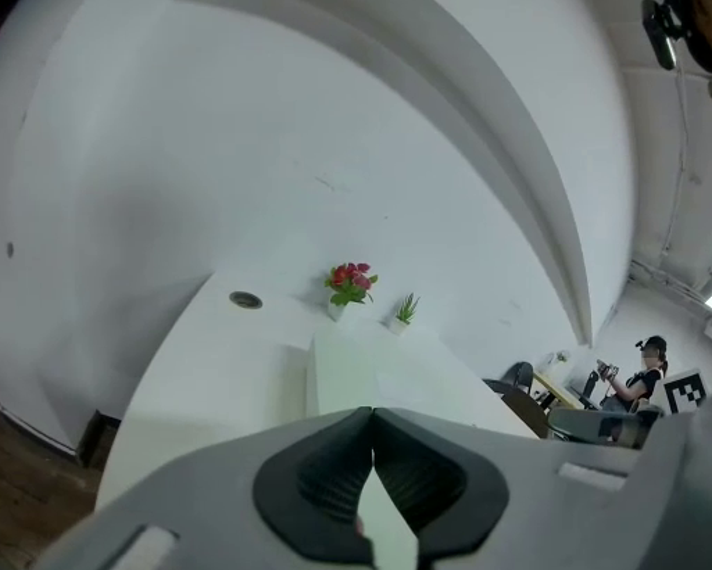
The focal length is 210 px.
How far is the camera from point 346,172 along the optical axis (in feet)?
1.562

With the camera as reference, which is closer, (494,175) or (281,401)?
(281,401)

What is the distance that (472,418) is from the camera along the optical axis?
390 mm

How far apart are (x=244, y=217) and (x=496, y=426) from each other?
0.781 metres

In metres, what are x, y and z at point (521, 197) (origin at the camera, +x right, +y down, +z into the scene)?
(0.650, -0.371, 0.675)

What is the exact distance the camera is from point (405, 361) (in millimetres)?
521

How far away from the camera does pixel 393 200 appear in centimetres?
53.6

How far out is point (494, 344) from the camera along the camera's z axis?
997 millimetres

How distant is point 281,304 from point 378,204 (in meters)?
0.346

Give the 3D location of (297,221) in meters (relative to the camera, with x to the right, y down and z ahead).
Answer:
(-0.137, -0.151, 0.483)

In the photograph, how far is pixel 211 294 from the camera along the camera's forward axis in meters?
0.379

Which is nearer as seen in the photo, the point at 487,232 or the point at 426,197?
the point at 426,197

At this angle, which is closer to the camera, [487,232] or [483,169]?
[483,169]

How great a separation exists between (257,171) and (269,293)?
0.919ft

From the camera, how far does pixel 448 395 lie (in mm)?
450

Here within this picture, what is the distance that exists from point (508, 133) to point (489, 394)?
0.838m

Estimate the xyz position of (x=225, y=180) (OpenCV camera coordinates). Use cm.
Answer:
(-28.2, -22.8, 40.1)

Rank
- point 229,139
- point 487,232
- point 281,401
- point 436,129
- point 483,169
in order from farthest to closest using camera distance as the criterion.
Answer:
point 487,232
point 483,169
point 436,129
point 229,139
point 281,401

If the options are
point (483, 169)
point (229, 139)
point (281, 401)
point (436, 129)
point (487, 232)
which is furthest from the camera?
point (487, 232)

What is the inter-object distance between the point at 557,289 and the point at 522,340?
43.8cm

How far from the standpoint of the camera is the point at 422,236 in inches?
23.62

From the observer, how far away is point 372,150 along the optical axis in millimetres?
474

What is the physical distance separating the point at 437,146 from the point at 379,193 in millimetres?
229
